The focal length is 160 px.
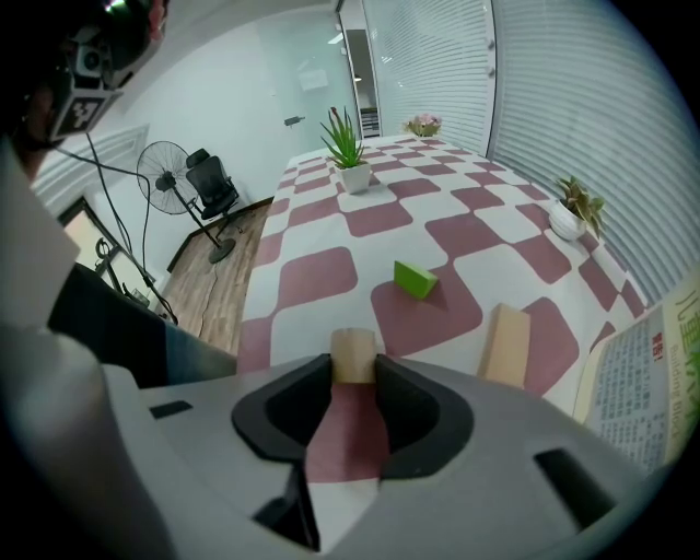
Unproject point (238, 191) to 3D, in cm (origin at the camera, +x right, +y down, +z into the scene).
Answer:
(-171.4, -128.3, 206.5)

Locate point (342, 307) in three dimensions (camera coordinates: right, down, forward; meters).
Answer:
(-0.007, 0.027, 0.136)

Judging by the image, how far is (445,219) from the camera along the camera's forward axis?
0.185 m

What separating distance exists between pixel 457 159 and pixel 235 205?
2955 millimetres

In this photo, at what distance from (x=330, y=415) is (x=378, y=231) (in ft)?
0.599

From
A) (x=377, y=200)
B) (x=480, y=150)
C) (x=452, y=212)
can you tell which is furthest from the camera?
(x=480, y=150)

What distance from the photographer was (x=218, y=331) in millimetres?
1068

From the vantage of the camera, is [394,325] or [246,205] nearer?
[394,325]

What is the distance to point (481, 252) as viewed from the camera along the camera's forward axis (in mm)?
145

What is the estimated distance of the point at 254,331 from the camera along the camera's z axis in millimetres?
134

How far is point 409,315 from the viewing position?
122 millimetres

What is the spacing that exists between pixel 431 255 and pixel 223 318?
1.546 metres

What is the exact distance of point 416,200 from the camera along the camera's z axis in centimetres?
22.0

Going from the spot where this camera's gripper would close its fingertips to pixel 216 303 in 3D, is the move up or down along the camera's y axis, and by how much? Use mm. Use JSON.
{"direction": "down", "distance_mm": 202}

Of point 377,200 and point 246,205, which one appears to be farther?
point 246,205

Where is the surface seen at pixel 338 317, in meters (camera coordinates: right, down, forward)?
(-0.010, 0.034, 0.131)

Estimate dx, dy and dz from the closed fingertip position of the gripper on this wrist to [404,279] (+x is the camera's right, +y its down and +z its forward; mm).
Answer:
(49, -50, 22)

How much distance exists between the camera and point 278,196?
325mm

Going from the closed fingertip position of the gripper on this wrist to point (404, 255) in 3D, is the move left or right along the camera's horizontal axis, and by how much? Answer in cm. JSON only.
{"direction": "right", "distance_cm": 6.0}

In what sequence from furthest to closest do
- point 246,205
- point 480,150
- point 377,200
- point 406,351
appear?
point 246,205 > point 480,150 > point 377,200 > point 406,351

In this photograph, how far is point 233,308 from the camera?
118.3 centimetres

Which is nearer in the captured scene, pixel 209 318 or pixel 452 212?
pixel 452 212

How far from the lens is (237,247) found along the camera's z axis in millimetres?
1739

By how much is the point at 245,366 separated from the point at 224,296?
1589 mm

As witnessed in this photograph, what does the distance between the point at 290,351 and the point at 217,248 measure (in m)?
2.440

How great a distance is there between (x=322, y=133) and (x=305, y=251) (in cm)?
227.0

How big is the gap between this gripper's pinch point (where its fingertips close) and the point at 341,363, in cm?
0.9
